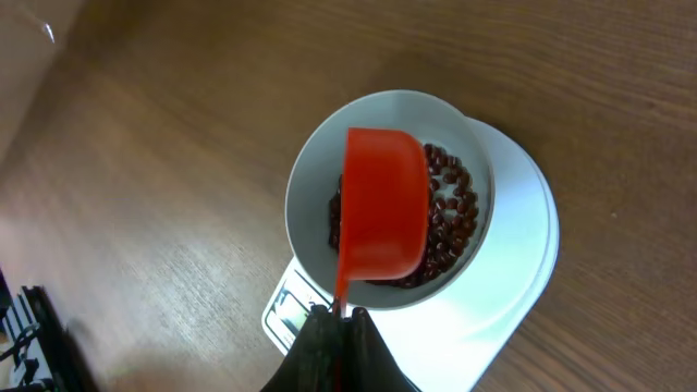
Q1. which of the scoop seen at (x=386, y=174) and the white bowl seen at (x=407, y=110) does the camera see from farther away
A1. In terms of distance to the camera, between the scoop seen at (x=386, y=174) and the white bowl seen at (x=407, y=110) the larger belongs to the white bowl.

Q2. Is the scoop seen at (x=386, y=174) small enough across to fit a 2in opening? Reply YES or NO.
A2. YES.

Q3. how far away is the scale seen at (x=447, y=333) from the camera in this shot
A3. Looking through the camera, the scale seen at (x=447, y=333) is about 206mm away.

